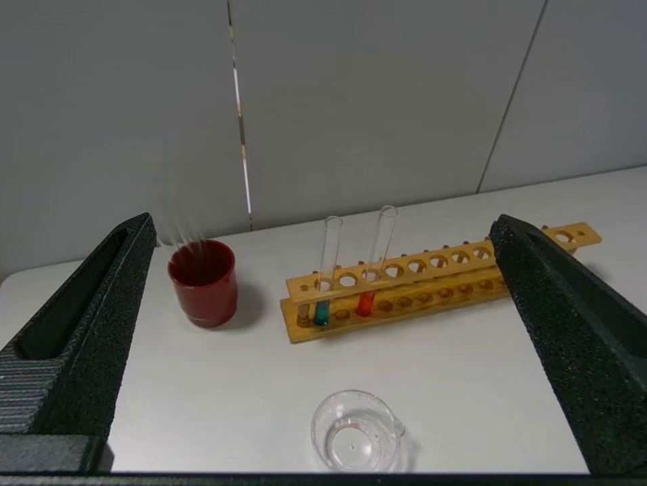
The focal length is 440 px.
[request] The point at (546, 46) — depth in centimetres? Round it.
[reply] About 61 cm
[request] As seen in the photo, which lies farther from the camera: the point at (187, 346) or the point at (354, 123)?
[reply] The point at (354, 123)
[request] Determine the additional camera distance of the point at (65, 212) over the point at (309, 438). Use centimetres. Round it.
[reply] About 12 cm
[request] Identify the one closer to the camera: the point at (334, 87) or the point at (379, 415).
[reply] The point at (379, 415)
